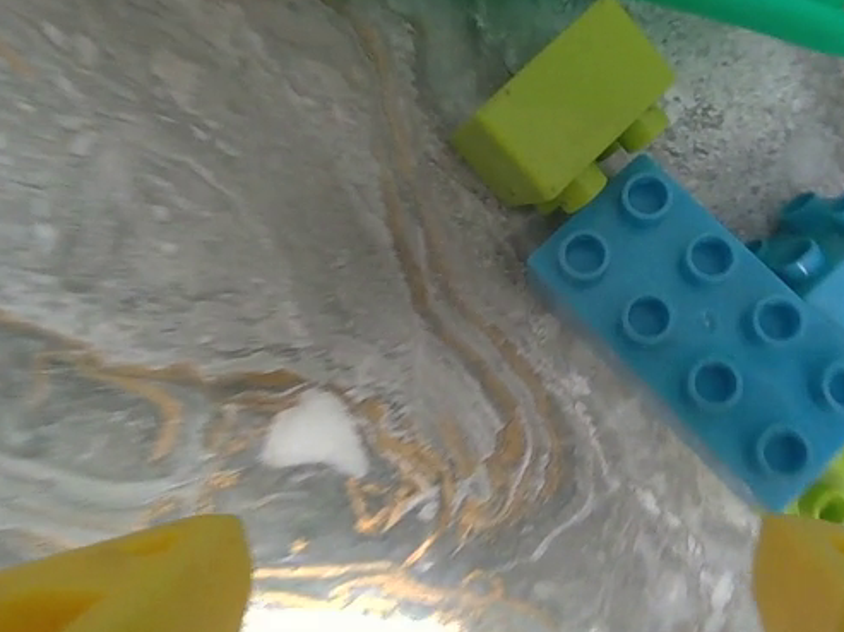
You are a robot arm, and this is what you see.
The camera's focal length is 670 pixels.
**In the picture, would the large blue brick at (714, 353) be moved right or left to get to the lime brick at (564, 120)?**
left

**can you tell me if the large blue brick at (714, 353) is down or up from the lime brick at (564, 120) in the picture?**
down

**Can you tell me whether moving the gripper 0.02 metres forward would bring its fingertips beyond the lime brick at (564, 120)? (yes/no)**
No.

